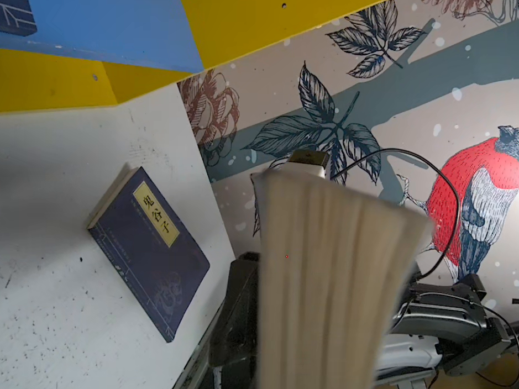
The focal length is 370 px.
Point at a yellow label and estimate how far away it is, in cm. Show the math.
Pixel: (147, 200)
Edge pixels: (137, 187), (174, 241)
Apparent size = sqrt((174 - 137)**2 + (241 - 187)**2) = 65 px
Actual size ~ 8.9 cm
Depth = focal length * actual size / apparent size = 370 * 8.9 / 65 = 50.7 cm
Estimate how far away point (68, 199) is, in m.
0.395
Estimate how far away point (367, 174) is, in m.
0.808
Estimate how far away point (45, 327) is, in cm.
32.4
